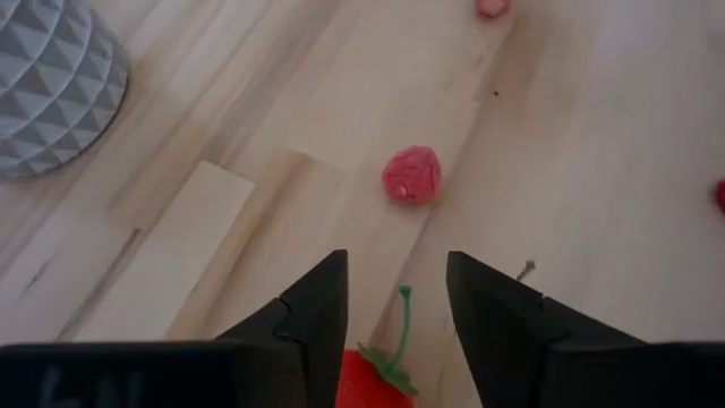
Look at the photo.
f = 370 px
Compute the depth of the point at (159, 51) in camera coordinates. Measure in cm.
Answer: About 26.2 cm
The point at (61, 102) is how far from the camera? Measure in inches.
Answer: About 8.7 in
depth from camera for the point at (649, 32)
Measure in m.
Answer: About 0.207 m
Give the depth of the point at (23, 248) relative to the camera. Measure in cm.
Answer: About 21.7 cm
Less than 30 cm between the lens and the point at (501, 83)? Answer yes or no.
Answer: Yes
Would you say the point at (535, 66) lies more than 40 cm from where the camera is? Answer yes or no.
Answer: No
